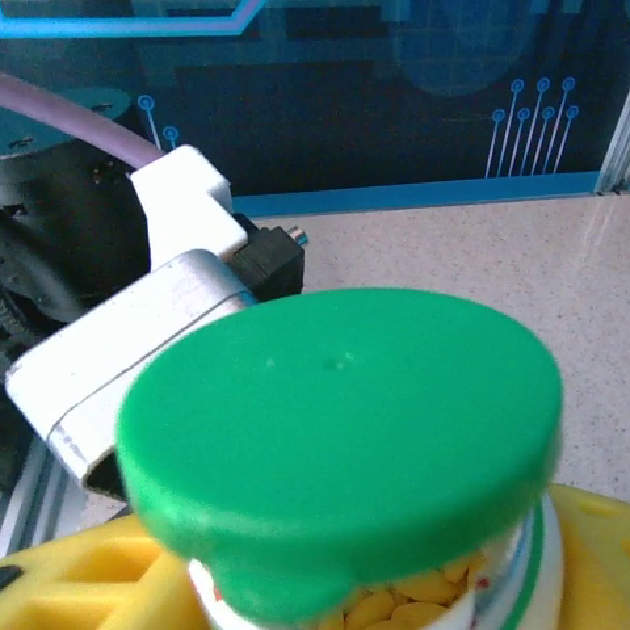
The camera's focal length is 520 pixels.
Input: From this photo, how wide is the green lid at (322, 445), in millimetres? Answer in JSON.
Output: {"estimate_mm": 41}
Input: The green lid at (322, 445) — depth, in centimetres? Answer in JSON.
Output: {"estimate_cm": 4.4}
